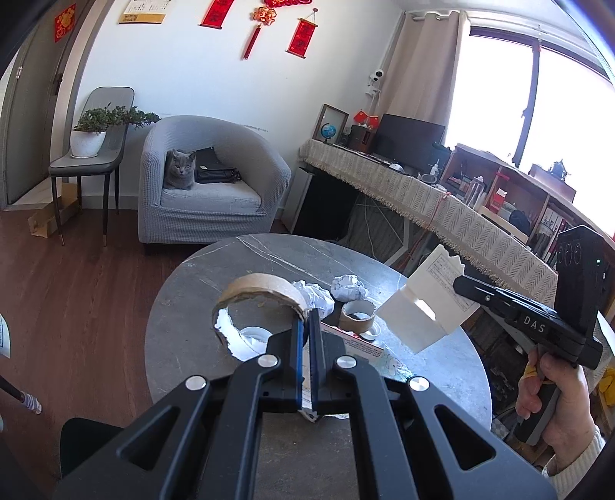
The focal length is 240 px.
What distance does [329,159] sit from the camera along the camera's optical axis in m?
1.456

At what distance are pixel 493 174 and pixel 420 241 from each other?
0.574 metres

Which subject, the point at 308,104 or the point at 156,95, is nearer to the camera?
the point at 156,95

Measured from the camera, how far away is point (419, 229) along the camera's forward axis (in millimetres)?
1207

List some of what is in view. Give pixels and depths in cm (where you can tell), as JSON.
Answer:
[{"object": "white lid", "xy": [252, 339]}, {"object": "torn brown cardboard tape ring", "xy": [258, 292]}, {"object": "small tape roll", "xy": [358, 315]}, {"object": "round grey marble table", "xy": [185, 346], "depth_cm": 18.5}, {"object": "grey armchair", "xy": [215, 192], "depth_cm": 98.3}, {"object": "white torn paper box", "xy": [427, 308], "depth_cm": 20.4}]

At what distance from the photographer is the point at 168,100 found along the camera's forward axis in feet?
3.393

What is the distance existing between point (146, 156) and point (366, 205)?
5.010 ft

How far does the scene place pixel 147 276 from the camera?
88.8cm

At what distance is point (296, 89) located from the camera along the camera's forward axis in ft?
4.524

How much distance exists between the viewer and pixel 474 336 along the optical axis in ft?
3.448

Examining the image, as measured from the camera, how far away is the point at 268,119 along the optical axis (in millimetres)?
1432

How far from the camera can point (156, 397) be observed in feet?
0.433

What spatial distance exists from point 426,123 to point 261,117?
1125 millimetres

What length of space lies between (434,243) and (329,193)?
0.840m

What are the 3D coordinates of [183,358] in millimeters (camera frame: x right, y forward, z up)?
(-107, 175, -92)

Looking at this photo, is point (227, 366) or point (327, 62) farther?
point (327, 62)

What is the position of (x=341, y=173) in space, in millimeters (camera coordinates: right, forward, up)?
(217, 1366, 494)

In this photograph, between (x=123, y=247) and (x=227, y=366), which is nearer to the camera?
(x=227, y=366)
